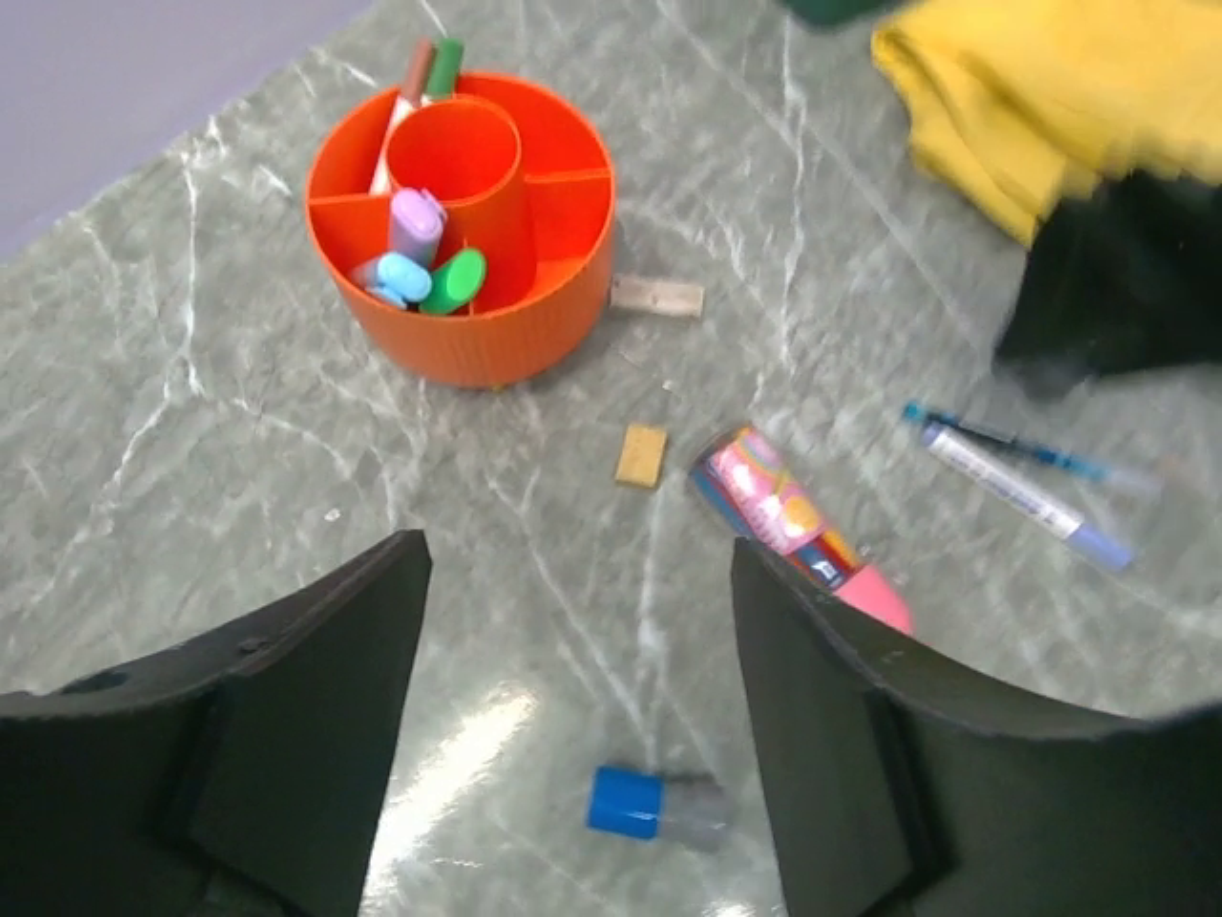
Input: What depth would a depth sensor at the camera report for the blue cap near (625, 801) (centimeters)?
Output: 33.0
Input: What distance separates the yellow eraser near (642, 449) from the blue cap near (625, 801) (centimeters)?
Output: 17.4
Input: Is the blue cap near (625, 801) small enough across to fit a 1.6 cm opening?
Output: Nope
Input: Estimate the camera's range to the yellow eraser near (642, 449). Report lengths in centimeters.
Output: 40.4
